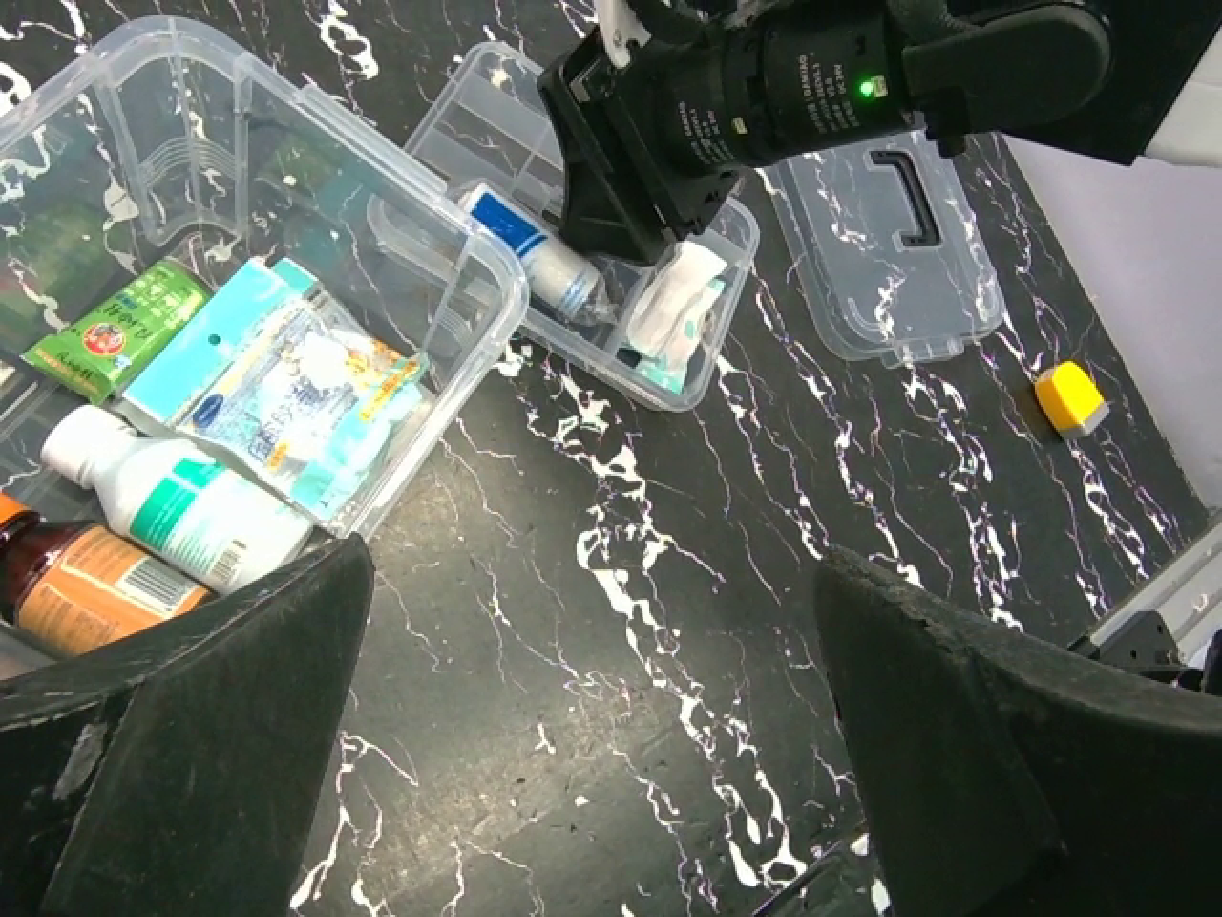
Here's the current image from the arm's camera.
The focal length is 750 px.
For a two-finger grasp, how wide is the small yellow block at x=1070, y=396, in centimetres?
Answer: The small yellow block at x=1070, y=396: about 4.8 centimetres.
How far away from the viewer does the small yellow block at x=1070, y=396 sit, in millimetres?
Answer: Approximately 562 millimetres.
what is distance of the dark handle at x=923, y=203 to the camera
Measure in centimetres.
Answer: The dark handle at x=923, y=203 sits about 58.2 centimetres away.
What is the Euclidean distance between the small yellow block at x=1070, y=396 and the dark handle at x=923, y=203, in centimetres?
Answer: About 18.6 centimetres apart.
